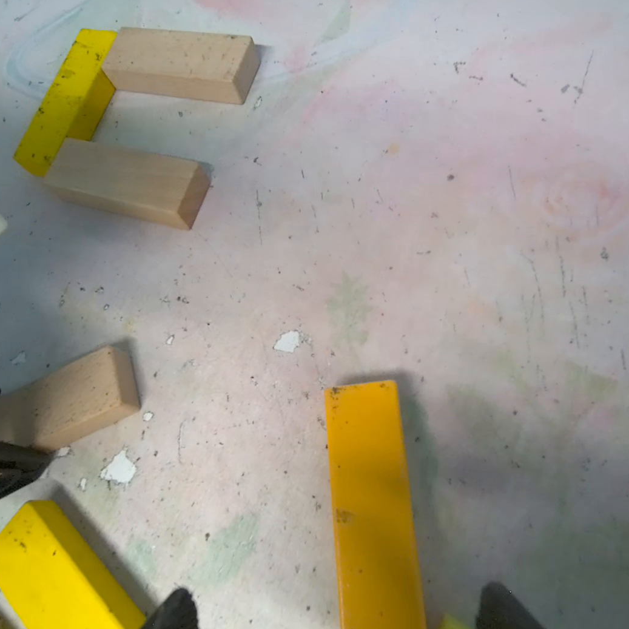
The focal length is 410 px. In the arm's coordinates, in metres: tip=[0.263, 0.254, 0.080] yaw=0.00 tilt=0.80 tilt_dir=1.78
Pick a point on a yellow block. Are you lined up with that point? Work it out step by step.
Yellow block: pixel (380, 588)
Going straight down, the gripper lands at: (359, 571)
Error right in the picture ≈ 0.007 m
Error up in the picture ≈ -0.005 m
Picture right, in the arm's axes = (cos(yaw), sin(yaw)) = (cos(0.00), sin(0.00)) = (1.000, 0.000)
Picture up, in the arm's axes = (-sin(yaw), cos(yaw)) = (0.000, 1.000)
Move = error right × picture right + error up × picture up = 0.007 × (1.000, 0.000) + (-0.005) × (0.000, 1.000) = (0.007, -0.005) m
Target = tip + move = (0.263, 0.254) + (0.007, -0.005) = (0.270, 0.249) m
Distance to move = √(0.007² + (-0.005)²) = 0.009 m
Lined up (within 0.02 m)? 0.009 < 0.02, so yes
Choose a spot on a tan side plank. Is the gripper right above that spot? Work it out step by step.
Tan side plank: pixel (182, 64)
Going straight down, the gripper lands at: (359, 571)
Error right in the picture ≈ -0.095 m
Error up in the picture ≈ 0.240 m
Picture right, in the arm's axes = (cos(yaw), sin(yaw)) = (cos(0.00), sin(0.00)) = (1.000, 0.000)
Picture up, in the arm's axes = (-sin(yaw), cos(yaw)) = (0.000, 1.000)
Move = error right × picture right + error up × picture up = -0.095 × (1.000, 0.000) + 0.240 × (0.000, 1.000) = (-0.095, 0.240) m
Target = tip + move = (0.263, 0.254) + (-0.095, 0.240) = (0.168, 0.494) m
Distance to move = √((-0.095)² + 0.240²) = 0.258 m
Lined up (within 0.02 m)? 0.258 ≥ 0.02, so no
